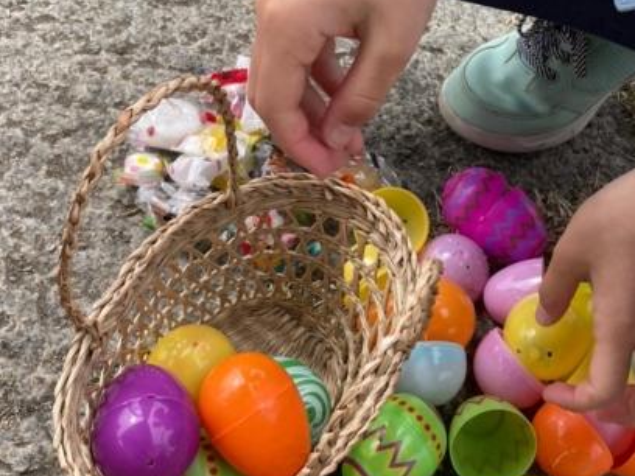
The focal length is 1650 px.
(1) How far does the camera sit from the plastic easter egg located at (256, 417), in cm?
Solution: 67.0cm
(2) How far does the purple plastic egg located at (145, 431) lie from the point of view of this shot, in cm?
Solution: 65.4cm
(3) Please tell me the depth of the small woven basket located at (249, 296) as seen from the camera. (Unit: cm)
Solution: 78.4cm
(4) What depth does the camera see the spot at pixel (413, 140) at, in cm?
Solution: 86.8cm
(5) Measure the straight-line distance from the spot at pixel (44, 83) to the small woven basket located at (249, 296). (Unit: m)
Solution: 0.169m
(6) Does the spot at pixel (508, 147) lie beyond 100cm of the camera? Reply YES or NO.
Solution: NO
